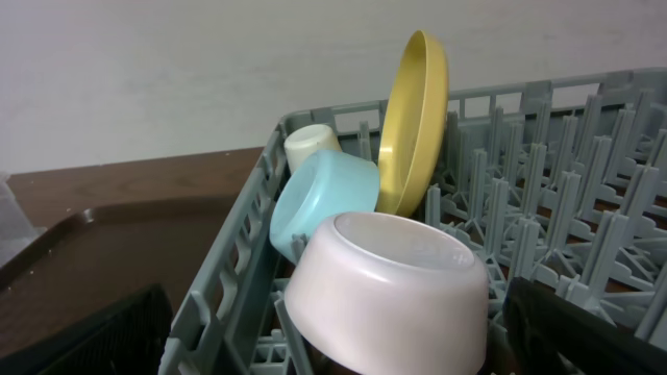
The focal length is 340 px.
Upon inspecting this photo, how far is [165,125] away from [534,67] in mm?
653

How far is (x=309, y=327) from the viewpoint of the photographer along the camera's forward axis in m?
0.166

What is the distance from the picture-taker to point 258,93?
59.5 centimetres

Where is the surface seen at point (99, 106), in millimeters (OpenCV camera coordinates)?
(-435, -149, 631)

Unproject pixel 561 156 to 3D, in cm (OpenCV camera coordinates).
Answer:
(25.5, -3.2, 37.1)

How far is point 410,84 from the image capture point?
0.378 metres

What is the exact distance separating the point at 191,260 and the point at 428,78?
31.0 centimetres

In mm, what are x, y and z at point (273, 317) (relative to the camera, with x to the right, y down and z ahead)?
(-48, 112, 287)

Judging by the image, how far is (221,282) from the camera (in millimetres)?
251

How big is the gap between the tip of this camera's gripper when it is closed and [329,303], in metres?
0.071

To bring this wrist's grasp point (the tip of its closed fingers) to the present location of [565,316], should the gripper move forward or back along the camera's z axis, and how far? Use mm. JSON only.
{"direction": "back", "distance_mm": 24}

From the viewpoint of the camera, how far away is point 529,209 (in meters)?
0.343

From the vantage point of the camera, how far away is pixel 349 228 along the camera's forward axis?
0.627 ft

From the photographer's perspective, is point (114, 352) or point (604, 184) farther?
point (604, 184)

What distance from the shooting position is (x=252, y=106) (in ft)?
1.996

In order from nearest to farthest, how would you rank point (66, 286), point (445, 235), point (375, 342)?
point (375, 342)
point (445, 235)
point (66, 286)

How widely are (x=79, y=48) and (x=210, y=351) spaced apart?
2.044 ft

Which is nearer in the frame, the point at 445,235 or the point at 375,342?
the point at 375,342

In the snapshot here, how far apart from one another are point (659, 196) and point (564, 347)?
15.50 inches

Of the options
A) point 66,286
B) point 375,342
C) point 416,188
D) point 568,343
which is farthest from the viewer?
point 66,286

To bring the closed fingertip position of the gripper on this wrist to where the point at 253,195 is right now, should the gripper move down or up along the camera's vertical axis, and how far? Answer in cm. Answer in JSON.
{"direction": "up", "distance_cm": 2.6}

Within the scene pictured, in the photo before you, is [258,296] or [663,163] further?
[663,163]

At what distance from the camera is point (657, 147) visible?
0.383 meters

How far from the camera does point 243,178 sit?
21.32 inches

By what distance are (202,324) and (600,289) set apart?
27.6cm

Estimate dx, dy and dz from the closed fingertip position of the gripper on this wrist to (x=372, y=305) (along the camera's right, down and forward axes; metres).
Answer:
(0.019, 0.019, 0.058)

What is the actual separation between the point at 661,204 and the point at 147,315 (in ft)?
1.486
